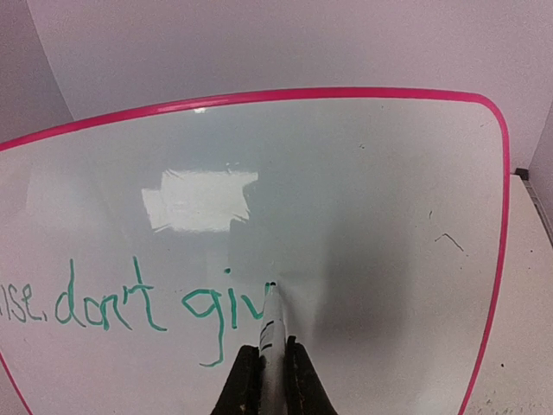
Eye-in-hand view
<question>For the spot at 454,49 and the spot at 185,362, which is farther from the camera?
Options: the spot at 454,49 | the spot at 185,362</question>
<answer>the spot at 454,49</answer>
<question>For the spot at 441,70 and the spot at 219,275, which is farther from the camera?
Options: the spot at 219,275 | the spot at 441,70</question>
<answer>the spot at 441,70</answer>
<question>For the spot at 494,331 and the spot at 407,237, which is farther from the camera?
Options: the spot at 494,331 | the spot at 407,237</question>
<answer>the spot at 494,331</answer>
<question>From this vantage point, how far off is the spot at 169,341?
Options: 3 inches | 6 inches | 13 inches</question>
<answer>6 inches</answer>
